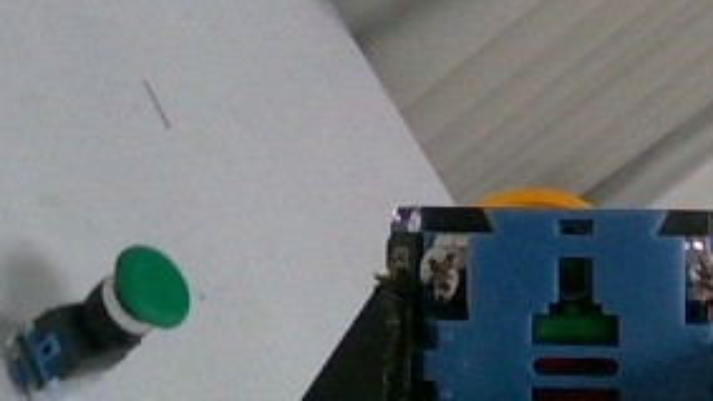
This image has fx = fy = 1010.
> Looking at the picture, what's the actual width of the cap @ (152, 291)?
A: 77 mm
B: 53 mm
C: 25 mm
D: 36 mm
D
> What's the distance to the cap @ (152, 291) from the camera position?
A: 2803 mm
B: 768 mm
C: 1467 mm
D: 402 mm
D
